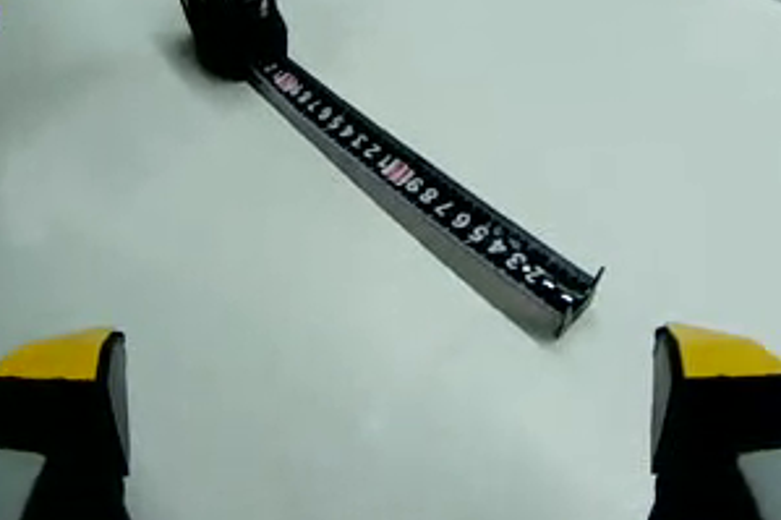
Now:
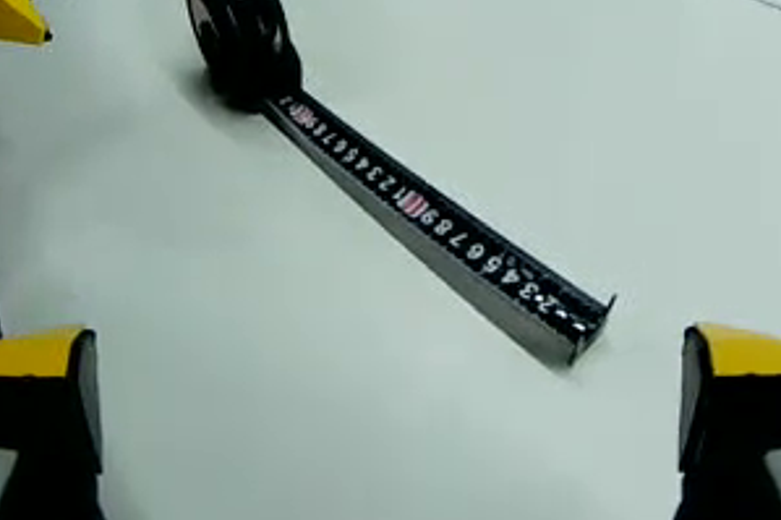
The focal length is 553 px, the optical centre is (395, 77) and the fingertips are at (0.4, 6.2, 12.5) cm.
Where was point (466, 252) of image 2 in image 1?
[451, 221]
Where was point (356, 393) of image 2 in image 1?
[339, 361]
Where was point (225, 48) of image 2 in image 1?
[211, 13]
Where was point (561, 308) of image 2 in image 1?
[548, 278]
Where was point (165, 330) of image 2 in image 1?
[149, 297]
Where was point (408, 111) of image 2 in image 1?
[394, 80]
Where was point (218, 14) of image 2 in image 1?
out of view
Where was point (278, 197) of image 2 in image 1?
[261, 163]
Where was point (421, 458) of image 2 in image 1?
[405, 430]
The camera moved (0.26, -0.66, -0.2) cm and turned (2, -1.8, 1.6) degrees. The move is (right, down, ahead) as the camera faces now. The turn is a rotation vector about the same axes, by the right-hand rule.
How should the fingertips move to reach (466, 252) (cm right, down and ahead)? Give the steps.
In image 1: (451, 221)
Lens distortion: too large to triangulate
Depth by eye ≈ 22.2 cm
Right of the camera ≈ 2.9 cm
Down from the camera ≈ 7.3 cm
Offset = (right, down, depth) - fingertips = (2.9, 7.3, 22.2) - (0.4, 6.2, 12.5) = (2.5, 1.1, 9.7) cm
Between the fingers? no
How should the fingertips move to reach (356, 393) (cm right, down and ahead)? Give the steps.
In image 1: (339, 361)
Lens distortion: too large to triangulate
Depth by eye ≈ 18.3 cm
Right of the camera ≈ -1.5 cm
Down from the camera ≈ 11.8 cm
Offset = (right, down, depth) - fingertips = (-1.5, 11.8, 18.3) - (0.4, 6.2, 12.5) = (-1.9, 5.6, 5.8) cm
Between the fingers? no
